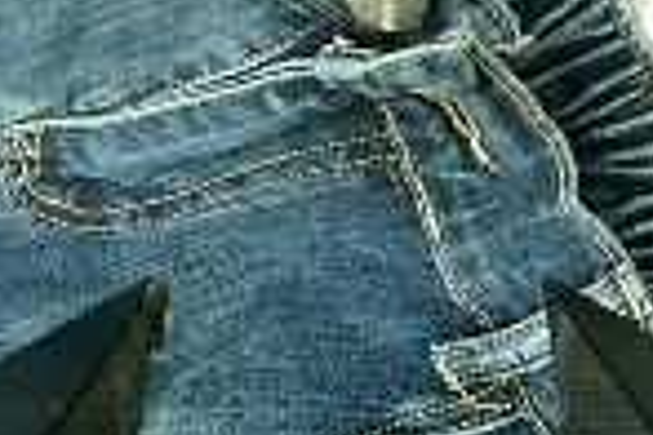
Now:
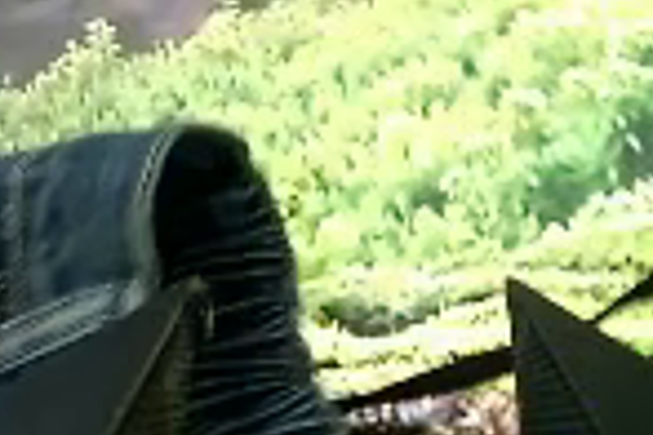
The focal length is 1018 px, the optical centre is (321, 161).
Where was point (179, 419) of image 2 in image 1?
on the gripper
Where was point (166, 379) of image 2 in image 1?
on the gripper
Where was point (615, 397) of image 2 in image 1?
on the gripper
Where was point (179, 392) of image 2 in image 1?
on the gripper
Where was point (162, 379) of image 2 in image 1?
on the gripper
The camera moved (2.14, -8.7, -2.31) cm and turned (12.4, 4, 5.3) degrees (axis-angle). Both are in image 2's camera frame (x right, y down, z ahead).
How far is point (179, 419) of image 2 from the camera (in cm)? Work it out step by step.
In image 1: it moves with the camera, so can't triangulate
Depth by eye ≈ 15.1 cm
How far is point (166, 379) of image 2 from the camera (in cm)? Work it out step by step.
In image 1: it moves with the camera, so can't triangulate
Depth by eye ≈ 14.0 cm
